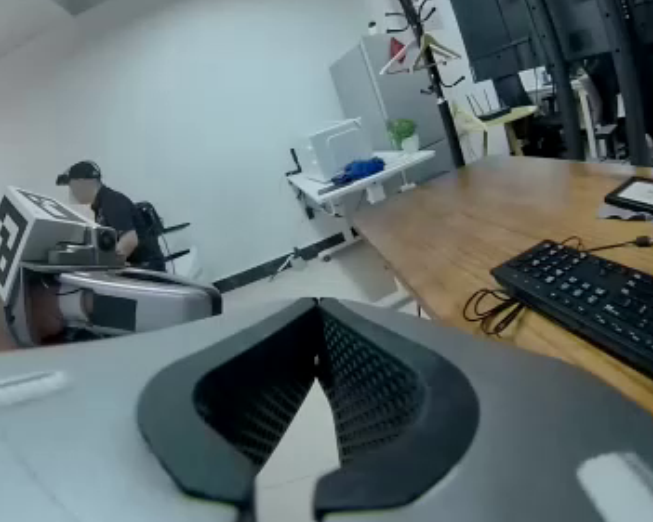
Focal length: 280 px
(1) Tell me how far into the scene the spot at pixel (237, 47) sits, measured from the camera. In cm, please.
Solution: roughly 169.6 centimetres
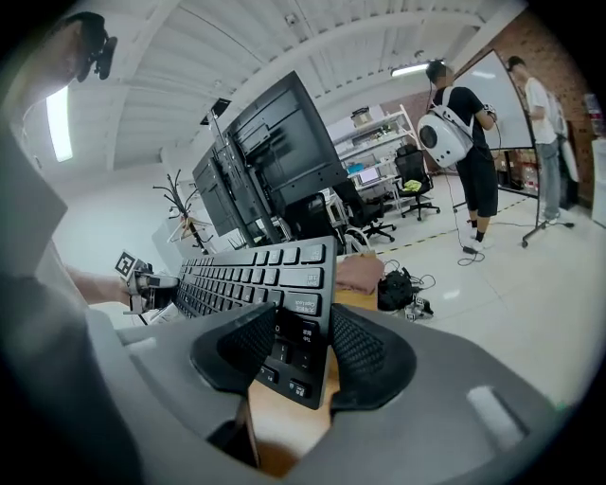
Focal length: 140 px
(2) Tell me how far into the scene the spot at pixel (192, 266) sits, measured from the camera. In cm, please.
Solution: roughly 21.1 centimetres
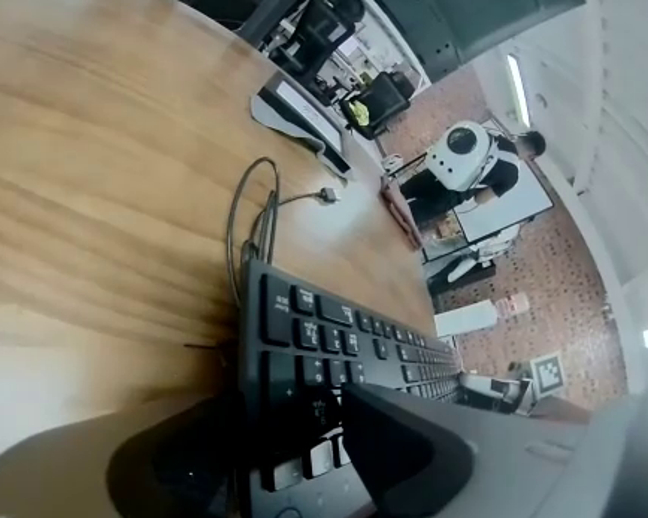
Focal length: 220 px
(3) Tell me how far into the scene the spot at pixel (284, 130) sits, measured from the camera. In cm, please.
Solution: roughly 23.4 centimetres
